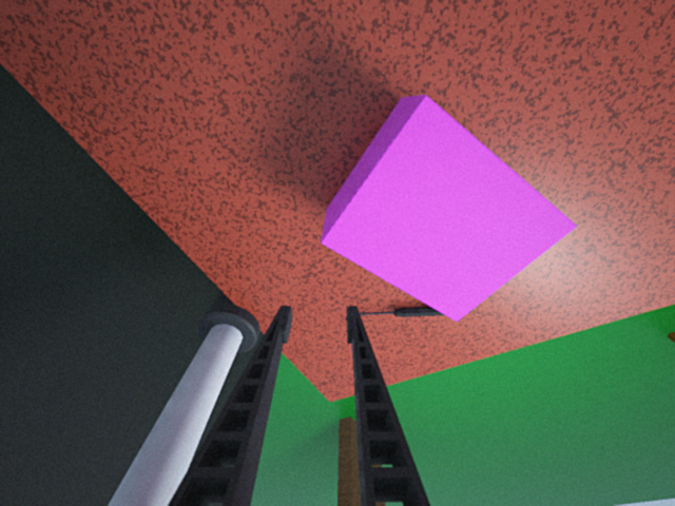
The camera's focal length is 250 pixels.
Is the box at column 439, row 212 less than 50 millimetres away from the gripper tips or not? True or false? false
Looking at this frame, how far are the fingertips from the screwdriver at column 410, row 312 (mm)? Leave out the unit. 253
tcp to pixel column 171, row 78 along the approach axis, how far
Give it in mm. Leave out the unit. 182
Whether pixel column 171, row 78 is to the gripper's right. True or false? false
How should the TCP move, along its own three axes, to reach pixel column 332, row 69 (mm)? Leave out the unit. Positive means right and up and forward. [+6, +127, +178]
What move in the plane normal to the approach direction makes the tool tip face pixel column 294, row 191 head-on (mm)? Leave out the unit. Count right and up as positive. [-38, +14]
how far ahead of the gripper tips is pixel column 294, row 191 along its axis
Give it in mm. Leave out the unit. 179
